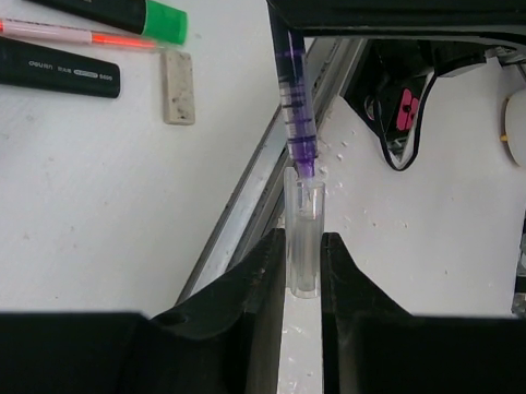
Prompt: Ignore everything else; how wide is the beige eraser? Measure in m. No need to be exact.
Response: 0.02 m

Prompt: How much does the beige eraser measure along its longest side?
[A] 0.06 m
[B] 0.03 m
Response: A

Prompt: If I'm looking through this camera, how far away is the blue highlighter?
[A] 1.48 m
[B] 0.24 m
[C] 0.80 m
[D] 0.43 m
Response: B

